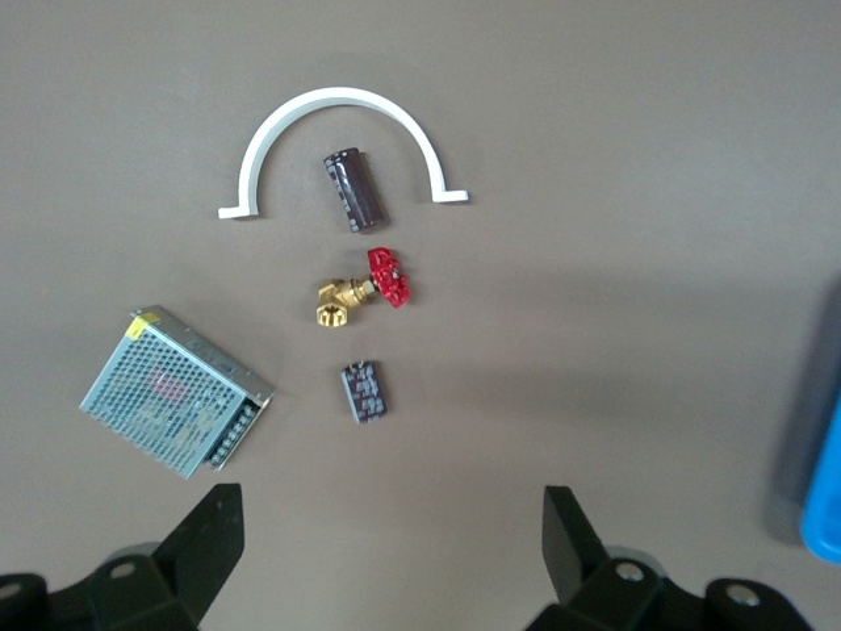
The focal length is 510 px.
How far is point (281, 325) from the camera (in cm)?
44.8
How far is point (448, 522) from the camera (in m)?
0.481
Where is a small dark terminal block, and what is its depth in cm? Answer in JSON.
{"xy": [364, 391], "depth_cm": 43.1}
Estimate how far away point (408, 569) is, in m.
0.492
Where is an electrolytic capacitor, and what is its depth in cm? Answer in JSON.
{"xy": [354, 191], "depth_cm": 39.5}
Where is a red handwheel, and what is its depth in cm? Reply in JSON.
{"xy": [389, 278], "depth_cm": 39.4}
